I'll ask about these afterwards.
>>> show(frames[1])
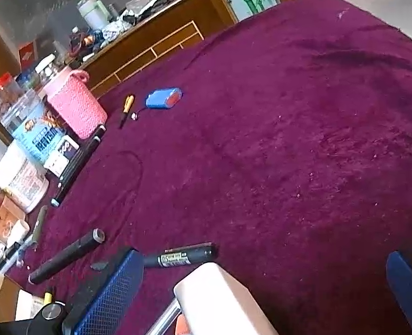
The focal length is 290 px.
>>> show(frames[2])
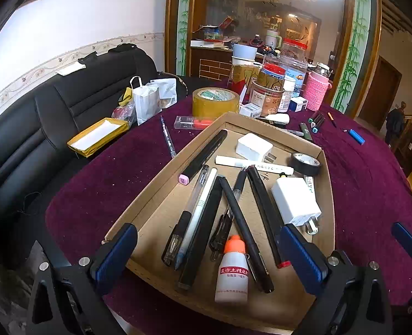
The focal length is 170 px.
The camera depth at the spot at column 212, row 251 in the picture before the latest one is 0.194 meters.
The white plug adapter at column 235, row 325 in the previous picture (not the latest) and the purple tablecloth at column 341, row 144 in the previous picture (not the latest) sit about 0.153 meters from each other.
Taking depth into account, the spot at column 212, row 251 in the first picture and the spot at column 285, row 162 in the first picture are 0.090 meters apart.
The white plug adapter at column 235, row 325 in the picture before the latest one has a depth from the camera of 0.108 meters.
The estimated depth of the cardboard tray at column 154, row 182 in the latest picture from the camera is 0.178 meters.
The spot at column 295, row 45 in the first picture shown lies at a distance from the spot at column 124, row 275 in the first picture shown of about 0.369 meters.
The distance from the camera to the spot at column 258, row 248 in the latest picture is 0.150 meters.
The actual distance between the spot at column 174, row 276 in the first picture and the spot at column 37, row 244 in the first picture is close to 0.300 meters.
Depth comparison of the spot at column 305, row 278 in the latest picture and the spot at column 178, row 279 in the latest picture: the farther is the spot at column 178, row 279 in the latest picture.
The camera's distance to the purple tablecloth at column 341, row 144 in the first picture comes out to 0.201 meters.
